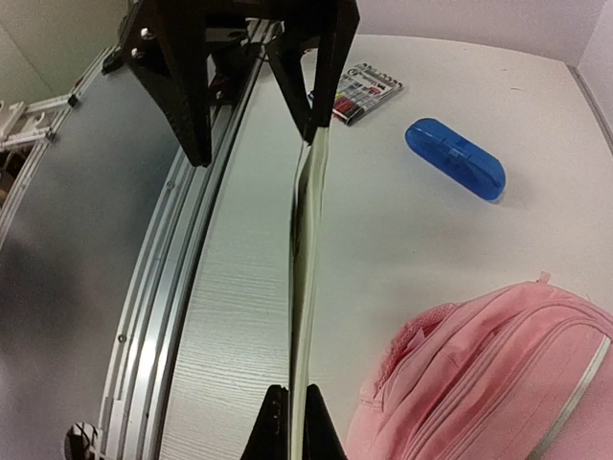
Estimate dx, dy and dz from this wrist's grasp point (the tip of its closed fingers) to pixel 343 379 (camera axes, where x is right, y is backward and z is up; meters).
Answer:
(0.047, -0.250, -0.116)

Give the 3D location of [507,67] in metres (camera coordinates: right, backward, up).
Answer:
(0.436, -0.541, 0.343)

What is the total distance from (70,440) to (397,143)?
0.662 meters

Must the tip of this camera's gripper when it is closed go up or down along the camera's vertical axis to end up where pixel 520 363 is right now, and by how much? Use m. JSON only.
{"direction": "down", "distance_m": 0.057}

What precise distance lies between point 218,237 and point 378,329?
245 millimetres

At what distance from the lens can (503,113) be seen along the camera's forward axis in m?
0.484

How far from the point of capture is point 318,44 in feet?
0.531

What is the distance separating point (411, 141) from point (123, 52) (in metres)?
0.410

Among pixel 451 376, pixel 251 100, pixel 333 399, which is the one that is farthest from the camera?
pixel 251 100

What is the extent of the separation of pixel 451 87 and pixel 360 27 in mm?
264

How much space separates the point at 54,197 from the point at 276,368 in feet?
1.786

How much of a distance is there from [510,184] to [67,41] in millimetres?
1909

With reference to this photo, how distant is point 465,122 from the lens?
0.484m

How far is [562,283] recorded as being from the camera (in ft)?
1.125

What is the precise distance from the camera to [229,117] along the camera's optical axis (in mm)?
544

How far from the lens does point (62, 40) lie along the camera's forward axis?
1180 mm

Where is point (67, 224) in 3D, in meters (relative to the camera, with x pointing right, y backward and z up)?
(-0.418, -0.495, 0.011)

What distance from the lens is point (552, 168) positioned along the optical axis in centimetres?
42.2

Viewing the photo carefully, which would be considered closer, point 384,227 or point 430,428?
point 430,428

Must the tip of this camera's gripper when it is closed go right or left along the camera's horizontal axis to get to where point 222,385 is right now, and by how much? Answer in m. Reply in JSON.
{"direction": "left", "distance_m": 0.094}

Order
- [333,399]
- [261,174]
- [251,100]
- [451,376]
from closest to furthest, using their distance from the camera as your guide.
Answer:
[451,376], [333,399], [261,174], [251,100]

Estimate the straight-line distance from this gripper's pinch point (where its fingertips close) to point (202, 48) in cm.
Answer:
12.9

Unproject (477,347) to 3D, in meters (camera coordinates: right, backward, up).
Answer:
(0.157, -0.250, -0.103)

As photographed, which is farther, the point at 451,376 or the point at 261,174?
the point at 261,174

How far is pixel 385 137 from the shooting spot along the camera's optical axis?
0.488 metres

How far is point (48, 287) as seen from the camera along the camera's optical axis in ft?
1.449
